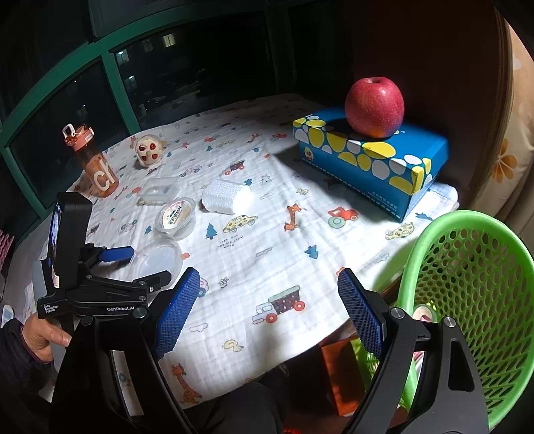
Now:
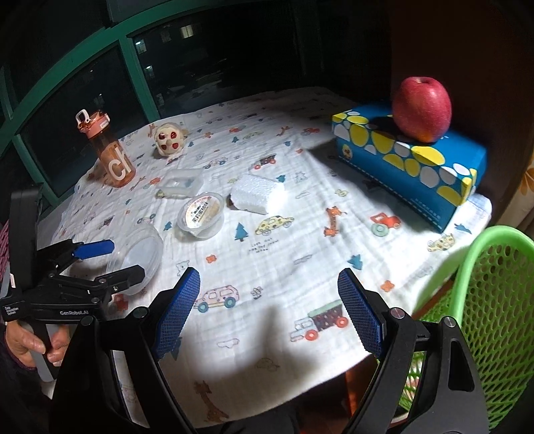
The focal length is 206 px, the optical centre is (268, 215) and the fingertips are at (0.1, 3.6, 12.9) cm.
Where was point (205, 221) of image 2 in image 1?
[179, 223]
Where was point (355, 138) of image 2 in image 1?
[313, 140]
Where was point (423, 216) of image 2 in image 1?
[381, 208]
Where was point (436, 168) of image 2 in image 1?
[385, 160]
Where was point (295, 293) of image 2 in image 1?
[256, 282]
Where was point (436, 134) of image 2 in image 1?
[386, 129]
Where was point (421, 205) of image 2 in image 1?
[378, 197]
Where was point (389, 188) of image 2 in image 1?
[348, 184]
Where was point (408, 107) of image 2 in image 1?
[357, 107]
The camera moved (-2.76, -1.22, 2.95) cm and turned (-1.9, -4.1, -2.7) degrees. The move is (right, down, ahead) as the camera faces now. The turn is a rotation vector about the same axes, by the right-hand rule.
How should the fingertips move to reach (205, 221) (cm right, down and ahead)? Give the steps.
Same point in image 1: (179, 223)
Lens distortion: small
With the camera's turn undone = (179, 223) rotated by (1.9, 4.1, 2.7) degrees = (196, 212)
Shift in x = 196 - 205 = -9 px, too small to triangulate
Depth by eye ≈ 26.7 cm
Right of the camera ≈ -8.4 cm
Down from the camera ≈ 0.8 cm
From the fingertips = (right, down, depth) - fingertips = (-8.4, 0.8, 26.7) - (0.1, 3.6, 12.9) = (-8.5, -2.8, 13.8) cm
If I closed now, would that point be between the fingertips? no
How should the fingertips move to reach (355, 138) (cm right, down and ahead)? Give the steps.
Same point in image 1: (313, 140)
Lens distortion: too large to triangulate
Depth by eye ≈ 26.2 cm
Right of the camera ≈ 12.4 cm
Down from the camera ≈ -11.0 cm
From the fingertips = (right, down, depth) - fingertips = (12.4, -11.0, 26.2) - (0.1, 3.6, 12.9) = (12.3, -14.6, 13.3) cm
If I closed now, would that point be between the fingertips? no
